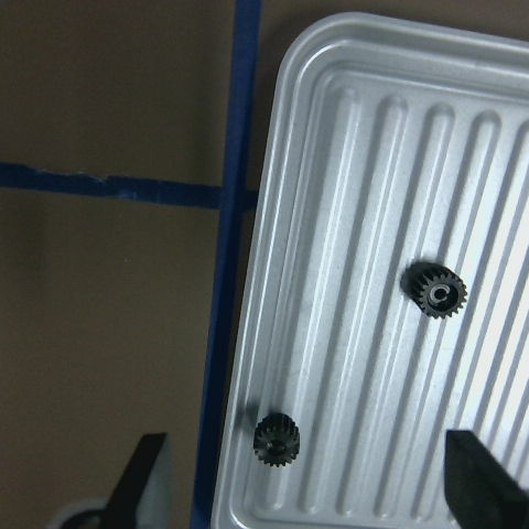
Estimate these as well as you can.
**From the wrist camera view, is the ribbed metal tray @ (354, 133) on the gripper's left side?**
No.

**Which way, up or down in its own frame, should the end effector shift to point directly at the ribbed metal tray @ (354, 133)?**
up

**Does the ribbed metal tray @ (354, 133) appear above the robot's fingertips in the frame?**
Yes.

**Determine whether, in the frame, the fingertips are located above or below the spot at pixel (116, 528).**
Above.

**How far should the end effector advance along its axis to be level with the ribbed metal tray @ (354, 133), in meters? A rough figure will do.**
0.06

